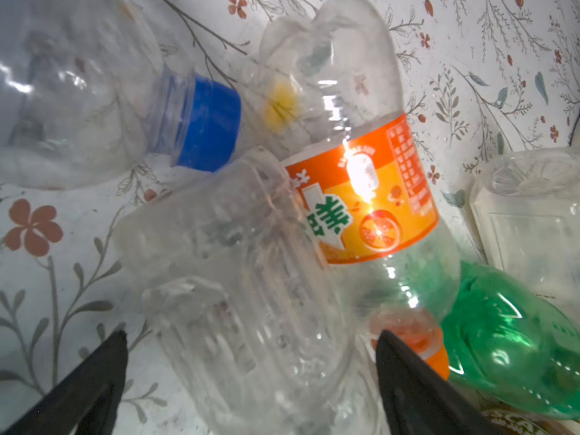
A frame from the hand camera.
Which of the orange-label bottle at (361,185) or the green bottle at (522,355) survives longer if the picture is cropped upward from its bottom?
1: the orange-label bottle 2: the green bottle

1

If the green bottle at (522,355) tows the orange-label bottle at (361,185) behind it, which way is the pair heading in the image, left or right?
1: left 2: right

2

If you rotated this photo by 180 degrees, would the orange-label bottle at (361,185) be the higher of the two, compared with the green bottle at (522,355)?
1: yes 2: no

2

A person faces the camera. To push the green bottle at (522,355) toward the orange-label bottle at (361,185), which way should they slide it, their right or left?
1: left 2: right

2

